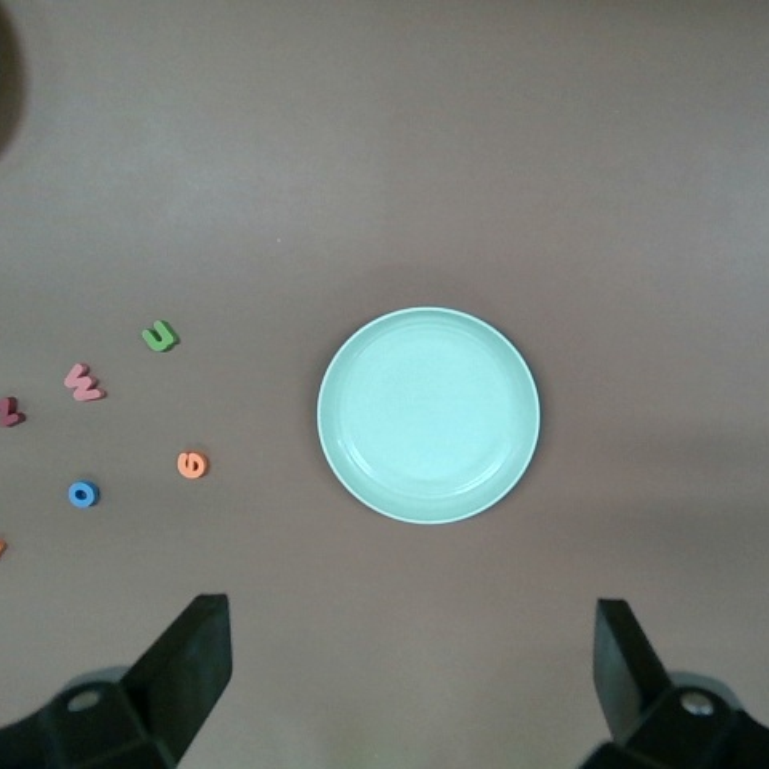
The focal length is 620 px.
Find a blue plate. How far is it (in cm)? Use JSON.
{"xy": [428, 412], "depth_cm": 57.4}
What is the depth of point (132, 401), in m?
0.580
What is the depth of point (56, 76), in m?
0.533
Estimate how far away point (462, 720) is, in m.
0.631
